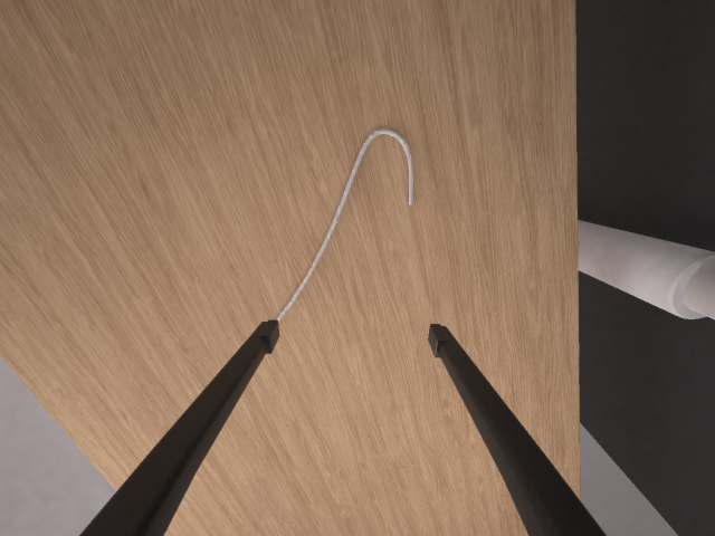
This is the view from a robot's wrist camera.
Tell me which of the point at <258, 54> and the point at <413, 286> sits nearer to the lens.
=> The point at <258, 54>.
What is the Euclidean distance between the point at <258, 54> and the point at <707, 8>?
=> Around 54.7cm.
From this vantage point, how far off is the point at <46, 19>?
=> Around 27.6cm.
